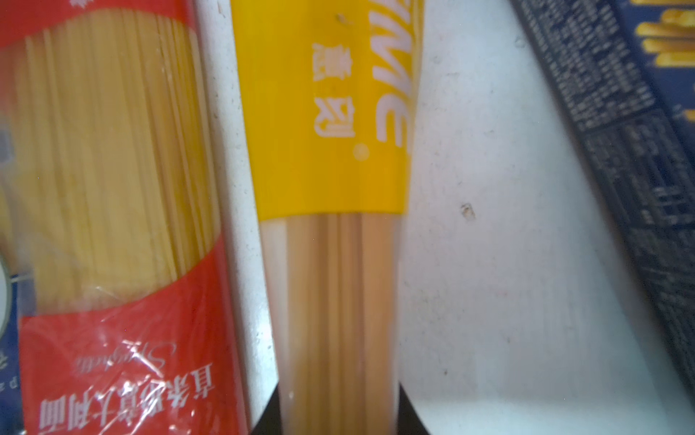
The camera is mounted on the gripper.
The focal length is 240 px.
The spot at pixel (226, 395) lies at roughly 11.0cm from the camera.
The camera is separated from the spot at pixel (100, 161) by 9.7cm.
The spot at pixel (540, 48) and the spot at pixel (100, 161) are 18.0cm apart.
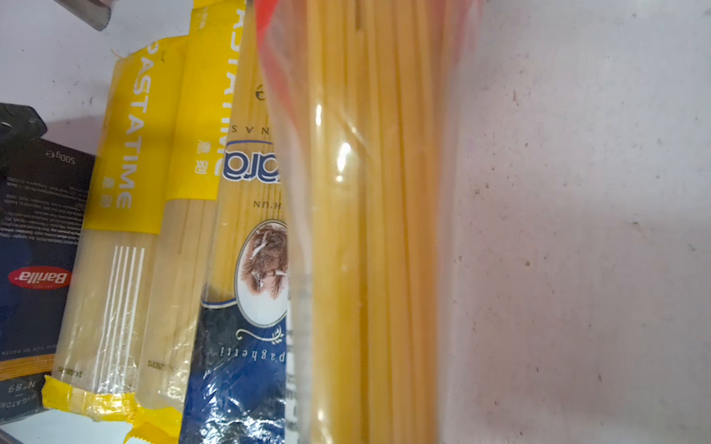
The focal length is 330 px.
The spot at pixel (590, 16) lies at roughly 17.9cm from the camera.
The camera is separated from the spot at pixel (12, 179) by 23.9cm.
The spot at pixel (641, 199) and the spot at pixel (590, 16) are 9.8cm apart.
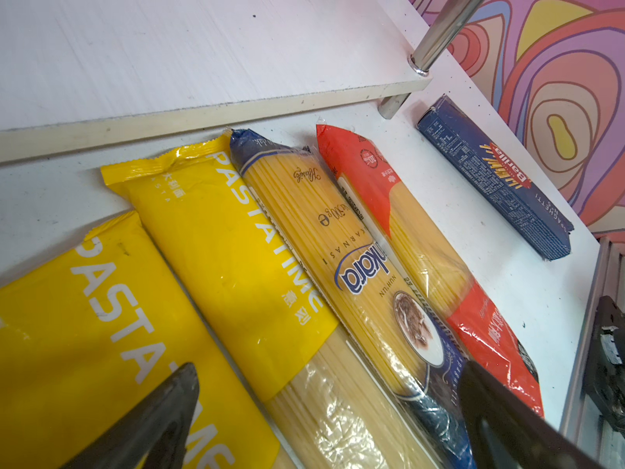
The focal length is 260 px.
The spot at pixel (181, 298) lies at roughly 15.2cm from the camera.
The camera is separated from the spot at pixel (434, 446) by 16.3cm.
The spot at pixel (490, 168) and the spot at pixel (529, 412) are 35.5cm apart.
